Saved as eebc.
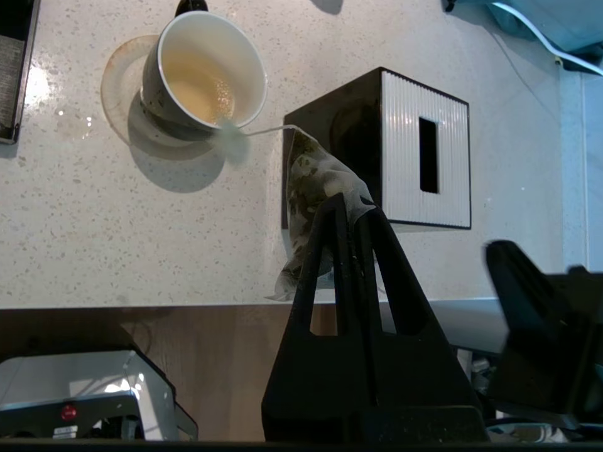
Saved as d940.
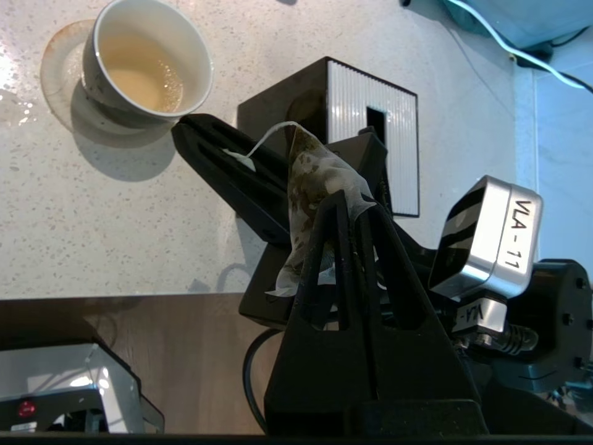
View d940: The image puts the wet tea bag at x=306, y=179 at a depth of 16 centimetres.
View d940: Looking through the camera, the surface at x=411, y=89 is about 68 centimetres away.
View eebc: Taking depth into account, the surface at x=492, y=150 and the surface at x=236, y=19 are 51 centimetres apart.
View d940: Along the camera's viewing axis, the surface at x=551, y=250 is 86 centimetres out.
